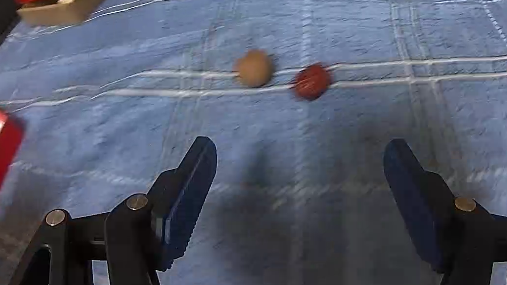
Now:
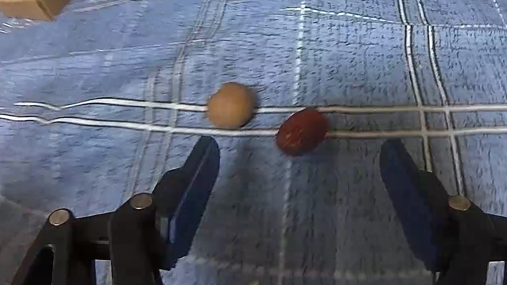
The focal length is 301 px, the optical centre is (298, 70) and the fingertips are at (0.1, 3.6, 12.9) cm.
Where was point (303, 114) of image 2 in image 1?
[314, 67]
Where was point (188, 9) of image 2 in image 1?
[210, 5]
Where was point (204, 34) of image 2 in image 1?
[226, 22]
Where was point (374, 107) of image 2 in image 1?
[370, 63]
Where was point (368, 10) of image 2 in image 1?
out of view
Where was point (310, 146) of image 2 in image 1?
[319, 92]
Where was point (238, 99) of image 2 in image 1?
[261, 61]
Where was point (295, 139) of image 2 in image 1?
[308, 87]
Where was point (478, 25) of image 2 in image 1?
[455, 0]
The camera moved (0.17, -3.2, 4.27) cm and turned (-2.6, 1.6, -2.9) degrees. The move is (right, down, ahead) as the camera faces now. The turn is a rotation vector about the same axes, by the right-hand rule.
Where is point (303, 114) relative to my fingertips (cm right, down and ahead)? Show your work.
Same point in image 1: (314, 67)
Lens distortion: small
Corrected for the turn = (314, 67) rotated by (2.6, -1.6, 2.9) degrees = (306, 54)
Parallax in y = 54 - 114 = -60 px
Pixels from centre = 54 - 70 = -16 px
Depth = (focal length * move down - pixels from centre * move ahead) / parallax = (301 * (-3.2) - (-16) * 4.27) / (-60) = (-963.2 - (-68.32)) / (-60) = -894.88 / (-60) = 14.9 cm
Right of the camera = (x - centre x) * depth / focal length = (303 - 298) * 14.9 / 301 = 0.2 cm
Down from the camera = (y - centre y) * depth / focal length = (114 - 70) * 14.9 / 301 = 2.2 cm
From the fingertips = (right, down, depth) - fingertips = (0.2, 2.2, 14.9) - (0.1, 3.6, 12.9) = (0.1, -1.4, 2.0) cm
Is that point where the fingertips would close? no
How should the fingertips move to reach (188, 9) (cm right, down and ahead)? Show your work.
Same point in image 1: (210, 5)
Lens distortion: small
Corrected for the turn = (210, 5) rotated by (2.6, -1.6, 2.9) degrees = (204, -15)
Parallax in y = -15 - 9 = -24 px
Pixels from centre = -15 - 70 = -85 px
Depth = (focal length * move down - pixels from centre * move ahead) / parallax = (301 * (-3.2) - (-85) * 4.27) / (-24) = (-963.2 - (-362.95)) / (-24) = -600.25 / (-24) = 25.0 cm
Right of the camera ≈ -9.7 cm
Down from the camera ≈ -5.5 cm
From the fingertips = (right, down, depth) - fingertips = (-9.7, -5.5, 25.0) - (0.1, 3.6, 12.9) = (-9.8, -9.1, 12.1) cm
Is that point where the fingertips would close? no
